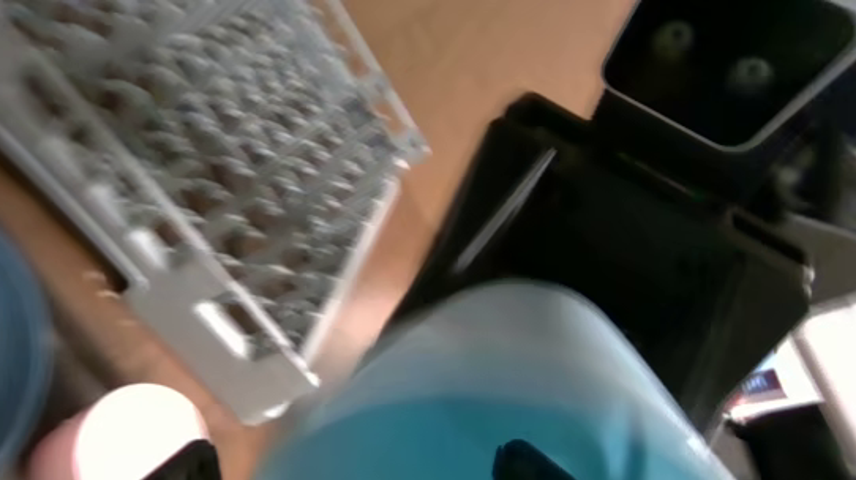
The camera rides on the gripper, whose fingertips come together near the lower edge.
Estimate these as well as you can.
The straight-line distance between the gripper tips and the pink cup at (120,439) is 23 cm.
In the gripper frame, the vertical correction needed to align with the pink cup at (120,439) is 13 cm down.
